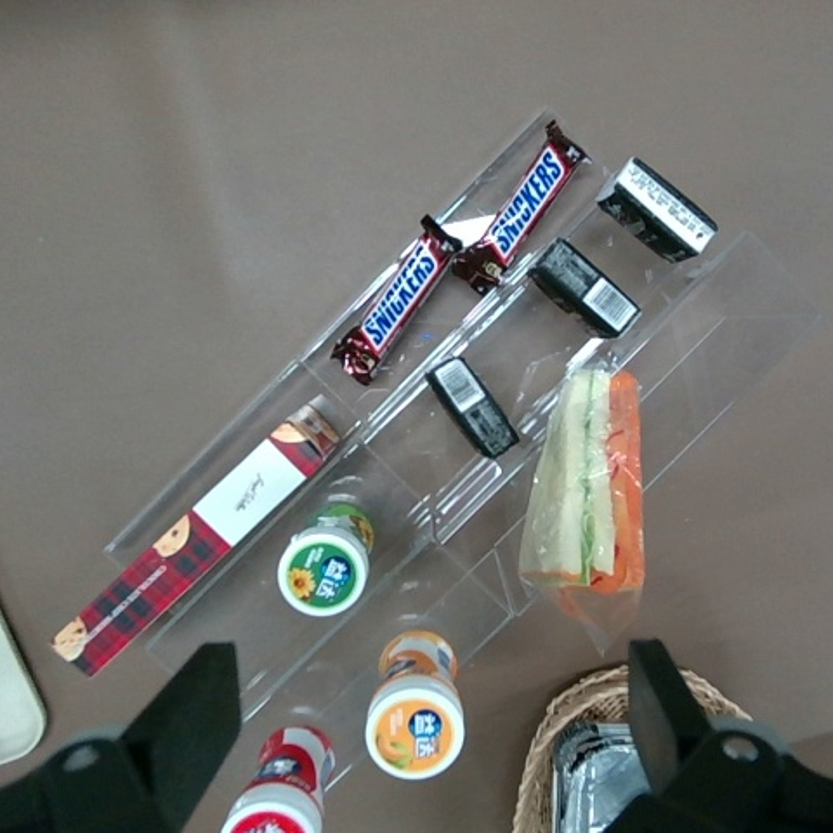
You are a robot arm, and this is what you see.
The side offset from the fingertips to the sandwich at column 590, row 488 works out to 69 millimeters to the right.
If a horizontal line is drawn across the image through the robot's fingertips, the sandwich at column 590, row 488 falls above it.
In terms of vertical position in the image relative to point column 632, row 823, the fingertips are further up.
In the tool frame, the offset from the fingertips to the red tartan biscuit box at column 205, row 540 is 187 millimeters to the left, 74 millimeters down and 309 millimeters forward.
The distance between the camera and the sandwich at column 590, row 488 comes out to 371 millimeters.
